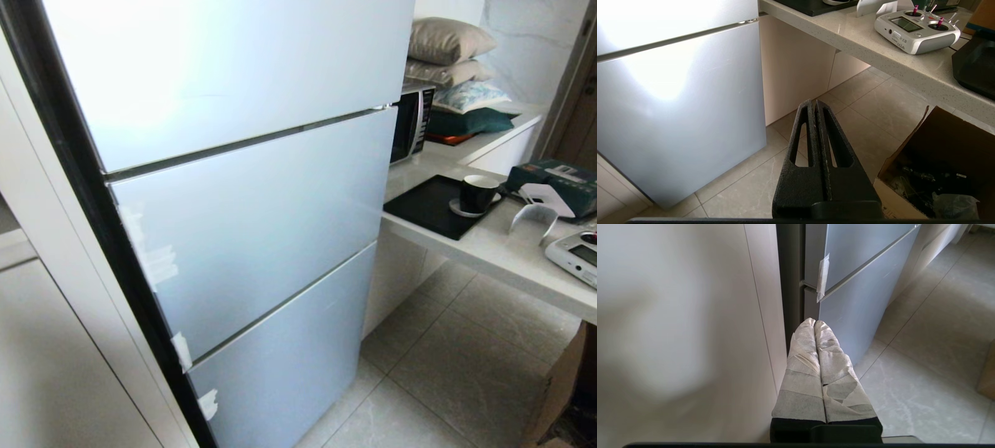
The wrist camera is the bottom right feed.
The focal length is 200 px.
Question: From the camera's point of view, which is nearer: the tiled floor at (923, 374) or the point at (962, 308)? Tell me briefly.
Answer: The tiled floor at (923, 374), by the look of it.

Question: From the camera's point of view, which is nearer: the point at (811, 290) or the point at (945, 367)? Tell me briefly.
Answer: The point at (811, 290), by the look of it.

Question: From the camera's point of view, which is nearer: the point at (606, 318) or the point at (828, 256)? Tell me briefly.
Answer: The point at (606, 318), by the look of it.

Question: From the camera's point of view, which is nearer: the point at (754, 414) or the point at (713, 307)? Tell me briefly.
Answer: The point at (713, 307), by the look of it.

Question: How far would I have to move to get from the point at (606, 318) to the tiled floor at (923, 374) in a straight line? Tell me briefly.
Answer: Roughly 1428 millimeters.

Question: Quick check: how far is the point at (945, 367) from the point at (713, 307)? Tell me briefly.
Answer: It's about 1427 millimeters.

